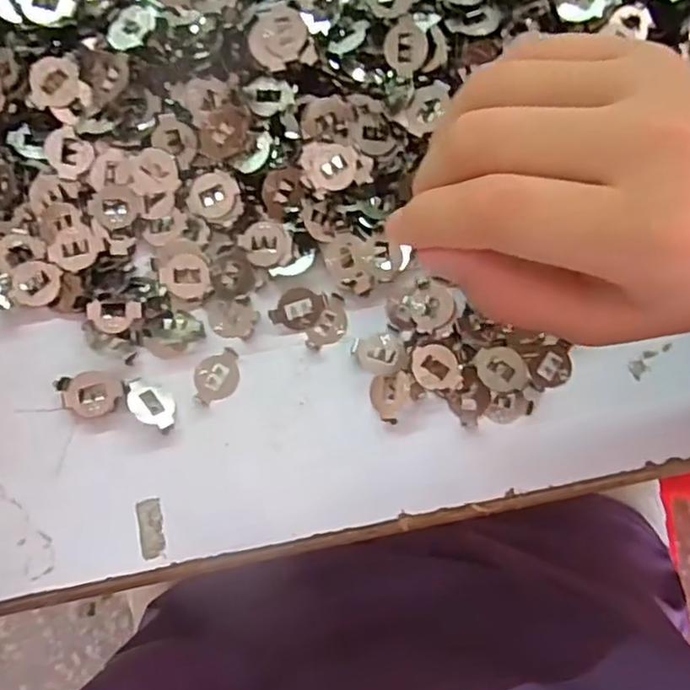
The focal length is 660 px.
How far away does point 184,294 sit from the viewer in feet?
0.820

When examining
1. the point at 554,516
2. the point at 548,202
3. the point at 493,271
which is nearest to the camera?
the point at 548,202

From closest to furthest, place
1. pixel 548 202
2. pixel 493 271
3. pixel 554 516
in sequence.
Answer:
pixel 548 202
pixel 493 271
pixel 554 516

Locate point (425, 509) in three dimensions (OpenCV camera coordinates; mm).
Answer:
(29, 59, 237)

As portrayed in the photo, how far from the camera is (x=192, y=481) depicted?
0.238m

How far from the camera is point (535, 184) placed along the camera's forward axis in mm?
144

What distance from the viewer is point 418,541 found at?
1.342ft

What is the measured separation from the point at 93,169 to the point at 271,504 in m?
0.144

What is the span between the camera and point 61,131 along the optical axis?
24.4 centimetres

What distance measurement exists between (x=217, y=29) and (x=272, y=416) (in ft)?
0.481

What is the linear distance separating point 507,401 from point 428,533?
0.641 ft

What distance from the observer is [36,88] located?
23.8 cm

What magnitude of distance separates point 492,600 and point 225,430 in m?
0.218

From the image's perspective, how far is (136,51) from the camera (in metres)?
0.240

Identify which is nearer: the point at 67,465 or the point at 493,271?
the point at 493,271

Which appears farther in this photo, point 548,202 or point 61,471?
point 61,471

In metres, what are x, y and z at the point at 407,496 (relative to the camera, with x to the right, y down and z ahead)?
(0.023, 0.055, 0.238)

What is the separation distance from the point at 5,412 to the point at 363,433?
0.132 metres

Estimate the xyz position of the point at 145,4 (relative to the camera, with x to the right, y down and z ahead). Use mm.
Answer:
(-74, -127, 245)

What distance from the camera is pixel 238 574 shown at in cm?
41.5

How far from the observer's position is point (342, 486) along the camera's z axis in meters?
0.238

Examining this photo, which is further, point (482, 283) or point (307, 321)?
point (307, 321)

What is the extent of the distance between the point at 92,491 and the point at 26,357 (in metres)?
0.057
